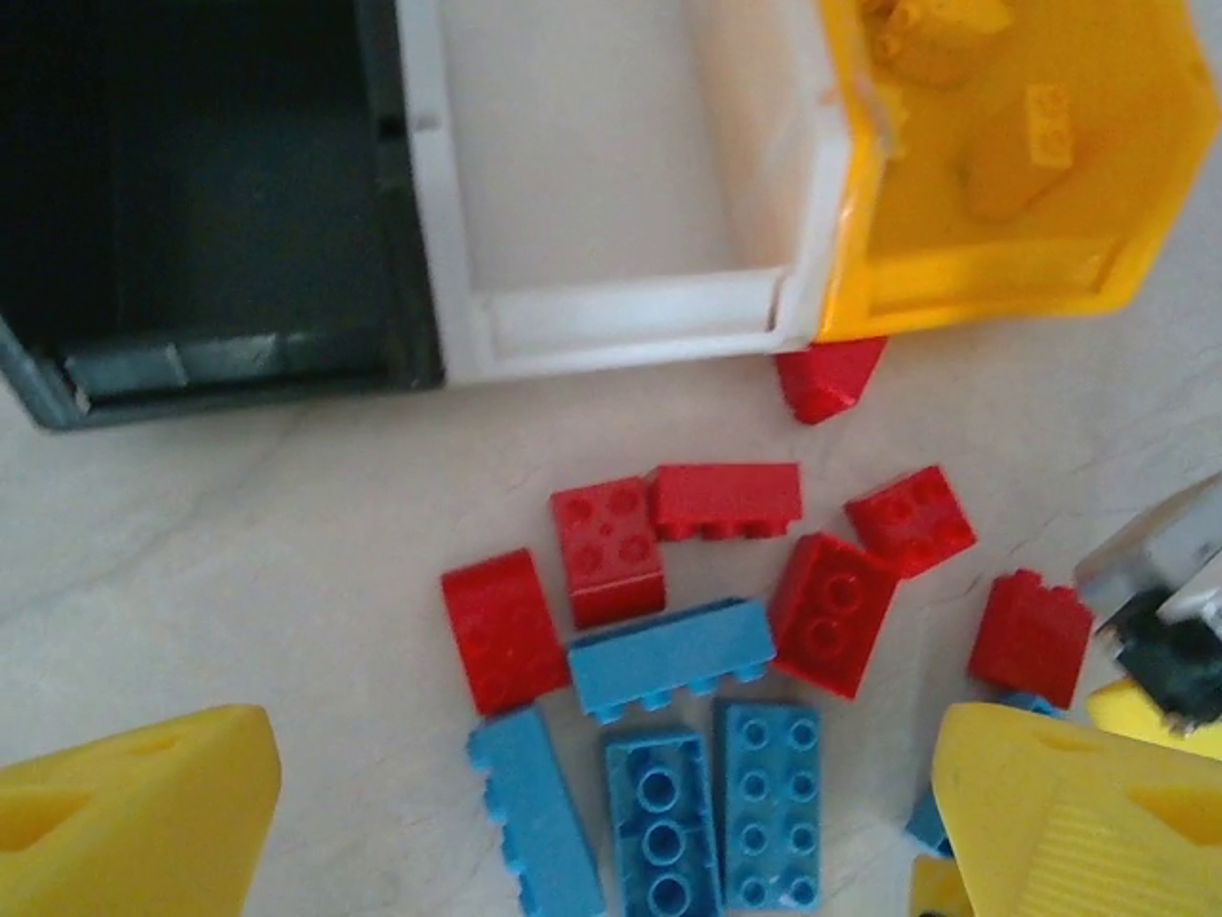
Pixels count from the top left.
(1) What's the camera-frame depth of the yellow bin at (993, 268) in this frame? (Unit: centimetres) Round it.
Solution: 25 centimetres
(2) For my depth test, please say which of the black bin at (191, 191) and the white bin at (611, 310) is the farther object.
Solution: The black bin
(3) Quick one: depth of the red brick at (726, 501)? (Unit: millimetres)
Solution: 243 millimetres
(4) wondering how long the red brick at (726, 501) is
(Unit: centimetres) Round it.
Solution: 5 centimetres
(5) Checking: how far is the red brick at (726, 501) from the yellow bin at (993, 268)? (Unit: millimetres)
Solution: 119 millimetres
